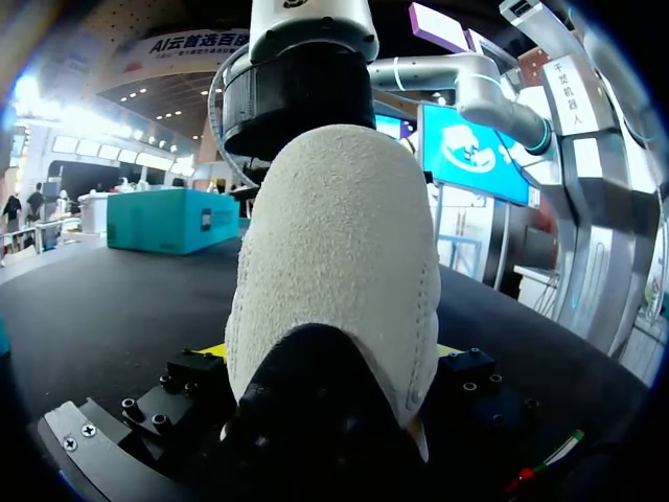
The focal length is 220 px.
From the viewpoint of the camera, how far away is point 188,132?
5041 mm

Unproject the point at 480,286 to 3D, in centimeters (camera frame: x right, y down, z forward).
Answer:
(31.1, 6.3, 38.9)

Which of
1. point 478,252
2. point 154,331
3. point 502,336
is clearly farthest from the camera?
point 478,252

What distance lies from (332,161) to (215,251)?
0.479m

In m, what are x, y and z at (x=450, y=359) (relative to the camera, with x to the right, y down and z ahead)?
(0.046, 0.041, 0.072)

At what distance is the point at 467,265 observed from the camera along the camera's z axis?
257.5 centimetres

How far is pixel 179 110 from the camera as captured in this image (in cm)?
467.4

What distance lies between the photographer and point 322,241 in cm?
6.5

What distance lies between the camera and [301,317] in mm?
59

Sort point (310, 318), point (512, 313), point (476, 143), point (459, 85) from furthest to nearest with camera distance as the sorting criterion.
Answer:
point (476, 143), point (459, 85), point (512, 313), point (310, 318)

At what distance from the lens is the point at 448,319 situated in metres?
0.234

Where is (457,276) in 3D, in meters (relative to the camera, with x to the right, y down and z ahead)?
(0.288, 0.047, 0.454)

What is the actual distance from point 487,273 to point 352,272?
2.173 meters

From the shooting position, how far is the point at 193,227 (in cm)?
41.8

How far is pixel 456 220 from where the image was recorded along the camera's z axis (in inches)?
136.33

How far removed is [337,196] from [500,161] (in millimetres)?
1989

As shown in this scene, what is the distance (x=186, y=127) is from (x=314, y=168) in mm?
7840

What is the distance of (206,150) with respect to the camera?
17.666 ft

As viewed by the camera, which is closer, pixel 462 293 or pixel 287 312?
pixel 287 312

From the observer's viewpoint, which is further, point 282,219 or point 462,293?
point 462,293

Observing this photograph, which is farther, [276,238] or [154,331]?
[154,331]

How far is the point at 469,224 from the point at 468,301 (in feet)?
11.477
